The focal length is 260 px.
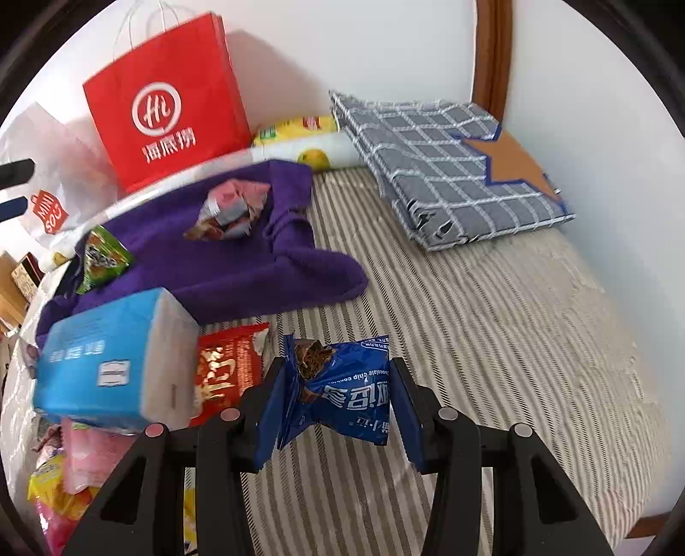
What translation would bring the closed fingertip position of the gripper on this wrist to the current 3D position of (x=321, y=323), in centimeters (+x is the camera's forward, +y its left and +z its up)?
(5.5, 1.3, 1.8)

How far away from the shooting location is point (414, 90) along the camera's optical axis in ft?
1.229

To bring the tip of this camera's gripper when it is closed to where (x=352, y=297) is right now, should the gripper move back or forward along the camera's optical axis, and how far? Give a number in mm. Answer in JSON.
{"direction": "forward", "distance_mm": 65}

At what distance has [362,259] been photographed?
0.222m

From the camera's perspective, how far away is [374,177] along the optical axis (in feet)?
1.036

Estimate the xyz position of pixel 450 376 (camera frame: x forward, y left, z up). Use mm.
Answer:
(152, -71, -50)

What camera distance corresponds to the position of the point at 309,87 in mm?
351

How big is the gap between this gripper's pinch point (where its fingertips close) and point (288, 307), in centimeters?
7.6

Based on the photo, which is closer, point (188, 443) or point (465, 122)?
point (188, 443)

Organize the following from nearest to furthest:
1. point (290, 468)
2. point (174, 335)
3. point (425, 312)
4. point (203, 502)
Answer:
1. point (203, 502)
2. point (290, 468)
3. point (174, 335)
4. point (425, 312)

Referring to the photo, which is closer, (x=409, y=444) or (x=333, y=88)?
(x=409, y=444)

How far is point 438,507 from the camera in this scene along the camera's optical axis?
4.4 cm

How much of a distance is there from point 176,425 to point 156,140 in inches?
15.05

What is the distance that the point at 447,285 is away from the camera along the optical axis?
19.7 centimetres

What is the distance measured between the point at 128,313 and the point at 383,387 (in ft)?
0.502

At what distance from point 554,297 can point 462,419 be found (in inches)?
7.75

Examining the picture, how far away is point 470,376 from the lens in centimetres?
15.0

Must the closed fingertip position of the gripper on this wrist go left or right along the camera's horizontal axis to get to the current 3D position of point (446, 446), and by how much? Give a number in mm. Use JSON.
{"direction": "right", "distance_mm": 30}

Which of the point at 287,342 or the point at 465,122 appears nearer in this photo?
the point at 287,342

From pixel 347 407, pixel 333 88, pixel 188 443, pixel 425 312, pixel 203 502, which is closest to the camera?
pixel 203 502

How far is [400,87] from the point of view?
1.205 feet

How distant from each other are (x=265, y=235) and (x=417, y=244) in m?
0.133

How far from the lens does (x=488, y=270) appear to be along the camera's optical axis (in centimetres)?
20.4

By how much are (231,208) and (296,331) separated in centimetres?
11.6

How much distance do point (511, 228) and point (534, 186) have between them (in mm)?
116

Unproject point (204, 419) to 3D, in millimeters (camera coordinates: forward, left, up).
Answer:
(128, 78, -72)

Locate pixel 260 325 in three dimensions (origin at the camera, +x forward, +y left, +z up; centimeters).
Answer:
(17.7, 5.4, -1.9)
